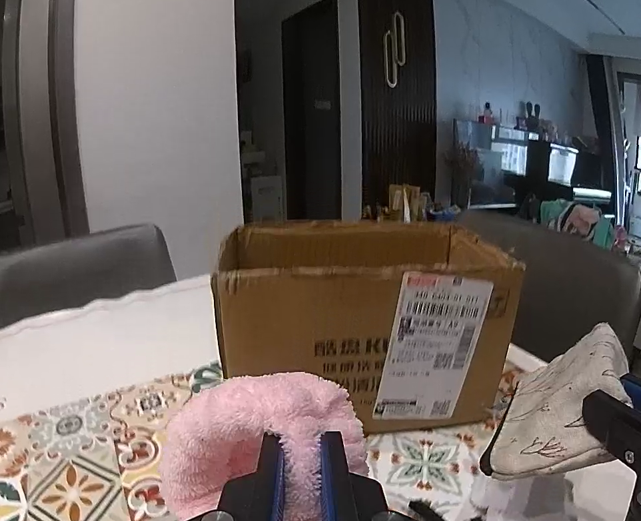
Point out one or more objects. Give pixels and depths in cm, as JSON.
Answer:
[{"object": "open cardboard box", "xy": [366, 320], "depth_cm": 28.5}, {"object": "fluffy pink cloth", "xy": [240, 440], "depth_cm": 10.7}]

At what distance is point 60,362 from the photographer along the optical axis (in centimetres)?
43.7

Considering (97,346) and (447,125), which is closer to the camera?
(97,346)

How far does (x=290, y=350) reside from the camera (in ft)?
0.941

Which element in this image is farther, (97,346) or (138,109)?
(138,109)

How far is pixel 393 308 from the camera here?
28.5cm

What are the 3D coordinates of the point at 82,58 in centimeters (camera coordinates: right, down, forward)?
(-78.5, -74.4, 112.1)

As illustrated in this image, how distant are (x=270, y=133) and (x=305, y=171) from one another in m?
0.646

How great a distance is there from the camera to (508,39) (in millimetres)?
3064

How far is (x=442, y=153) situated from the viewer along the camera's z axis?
9.831 ft

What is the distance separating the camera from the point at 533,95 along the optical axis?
3.368 metres

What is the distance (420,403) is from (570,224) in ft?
4.028

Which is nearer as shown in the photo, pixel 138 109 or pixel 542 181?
pixel 138 109

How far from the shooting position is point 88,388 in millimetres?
386

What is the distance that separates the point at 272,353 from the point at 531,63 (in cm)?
417.0

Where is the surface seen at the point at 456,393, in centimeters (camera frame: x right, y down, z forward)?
(11.5, 10.7, 31.7)

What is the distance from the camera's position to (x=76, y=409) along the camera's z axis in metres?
0.350

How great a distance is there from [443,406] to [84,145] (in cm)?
138.3
